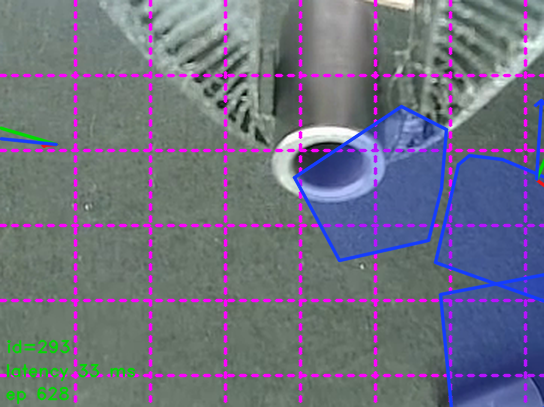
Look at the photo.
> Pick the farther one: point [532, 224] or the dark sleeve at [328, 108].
That would be point [532, 224].
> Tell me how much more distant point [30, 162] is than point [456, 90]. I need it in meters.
Point [30, 162] is 0.167 m farther back.
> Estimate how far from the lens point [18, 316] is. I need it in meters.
Depth: 0.275 m.
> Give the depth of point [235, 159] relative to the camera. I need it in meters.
0.267 m or so.
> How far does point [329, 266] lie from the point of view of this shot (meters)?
It's roughly 0.260 m from the lens.
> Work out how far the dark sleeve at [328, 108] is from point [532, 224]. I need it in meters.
0.160 m or so.
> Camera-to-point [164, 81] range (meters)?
I'd estimate 0.271 m.
